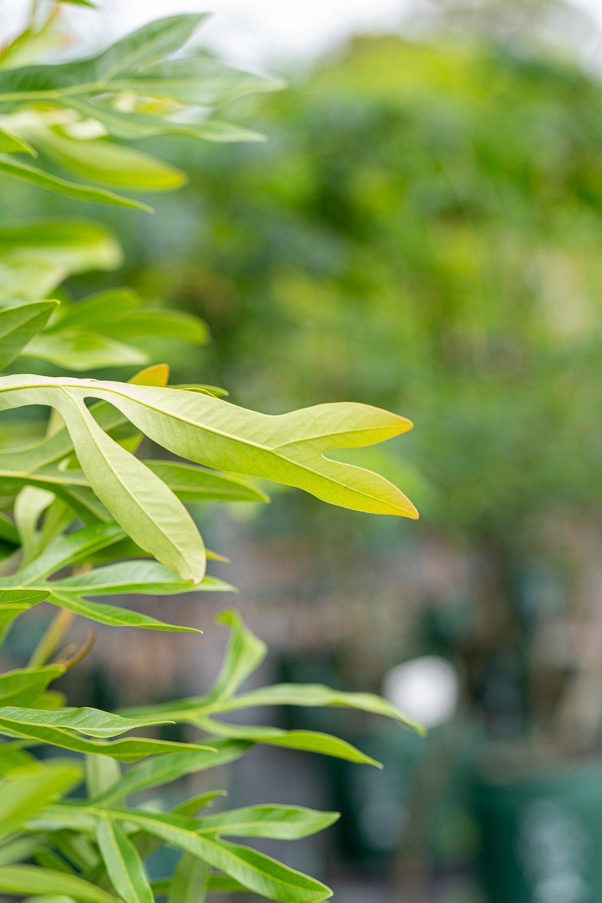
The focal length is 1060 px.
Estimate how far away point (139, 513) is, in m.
0.29
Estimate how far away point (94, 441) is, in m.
0.29
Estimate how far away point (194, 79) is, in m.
0.38
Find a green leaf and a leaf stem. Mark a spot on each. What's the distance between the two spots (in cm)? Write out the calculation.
Green leaf: at (317, 700), depth: about 38.2 cm
Leaf stem: at (51, 637), depth: about 41.8 cm
Gap in the image plane: about 10.5 cm
Depth gap = 41.8 - 38.2 = 3.6 cm
Total distance = sqrt(gap in the image plane^2 + depth gap^2) = sqrt(10.5^2 + 3.6^2) = 11.1 cm
